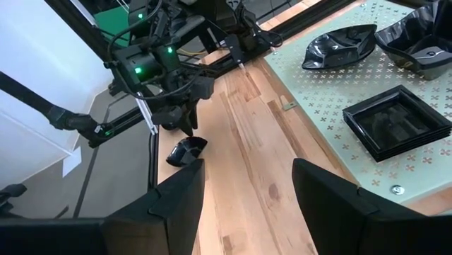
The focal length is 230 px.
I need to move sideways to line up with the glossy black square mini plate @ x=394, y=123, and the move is 0.145 meters right.
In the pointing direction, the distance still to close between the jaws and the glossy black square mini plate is 0.108 meters.
